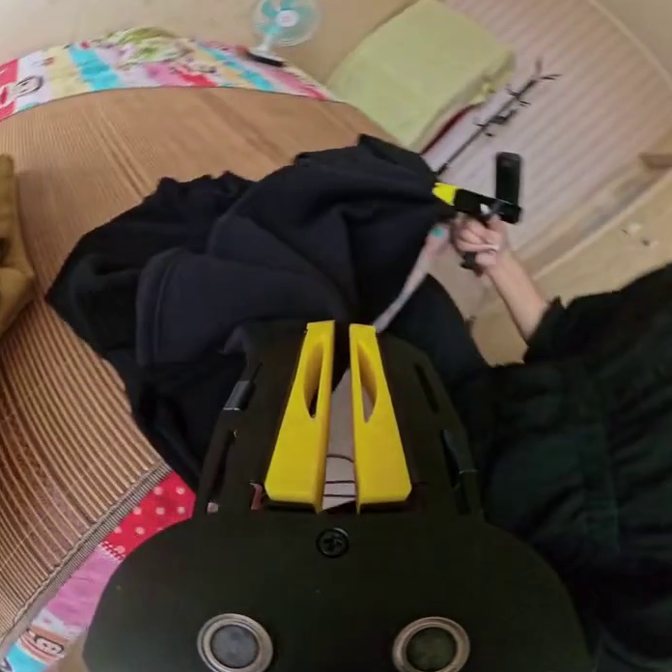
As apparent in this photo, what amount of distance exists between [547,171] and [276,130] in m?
2.653

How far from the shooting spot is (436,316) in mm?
684

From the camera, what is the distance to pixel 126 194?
34.2cm

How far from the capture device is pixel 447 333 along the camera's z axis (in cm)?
65.6

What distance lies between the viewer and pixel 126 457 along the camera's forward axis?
8.57 inches

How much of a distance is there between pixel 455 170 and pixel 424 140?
0.549 metres

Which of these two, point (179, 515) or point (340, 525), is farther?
point (179, 515)

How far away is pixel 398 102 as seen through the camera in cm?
174.0

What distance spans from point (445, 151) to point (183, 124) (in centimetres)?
265.3

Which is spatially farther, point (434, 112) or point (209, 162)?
point (434, 112)

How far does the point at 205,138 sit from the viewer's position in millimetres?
511

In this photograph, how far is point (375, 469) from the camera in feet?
0.219

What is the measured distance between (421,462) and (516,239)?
3201 millimetres

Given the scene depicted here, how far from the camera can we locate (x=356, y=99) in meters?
1.836

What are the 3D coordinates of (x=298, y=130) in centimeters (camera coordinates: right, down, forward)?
(-13.2, -69.3, 76.7)

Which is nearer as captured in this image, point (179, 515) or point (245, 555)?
point (245, 555)

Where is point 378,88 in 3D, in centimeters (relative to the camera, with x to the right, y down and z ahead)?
(34.3, -208.1, 170.7)
